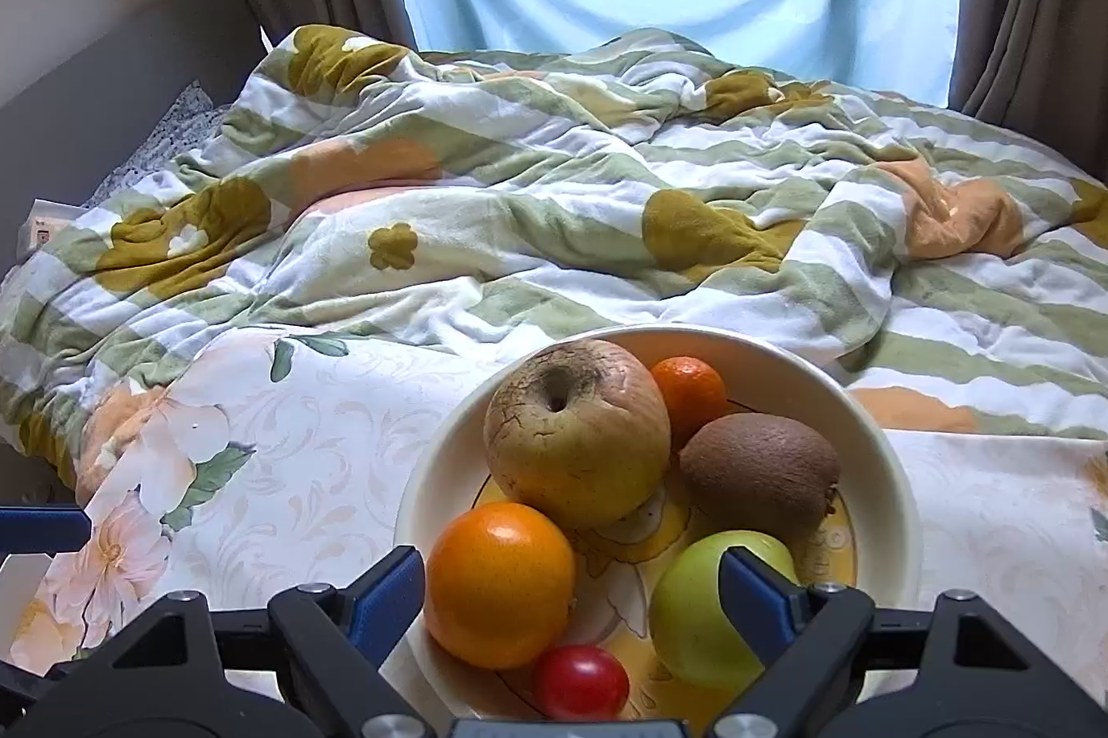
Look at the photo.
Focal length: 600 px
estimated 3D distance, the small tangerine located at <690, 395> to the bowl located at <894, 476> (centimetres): 9
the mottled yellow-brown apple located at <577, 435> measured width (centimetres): 7
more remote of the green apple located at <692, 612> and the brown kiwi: brown kiwi
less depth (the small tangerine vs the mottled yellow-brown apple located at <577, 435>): mottled yellow-brown apple
